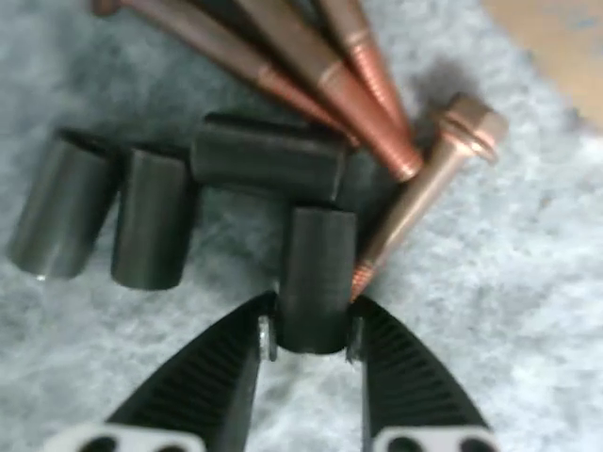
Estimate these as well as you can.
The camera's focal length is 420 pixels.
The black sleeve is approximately 1.6 cm in width.
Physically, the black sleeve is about 3.4 cm in length.
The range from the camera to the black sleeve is 9.6 cm.
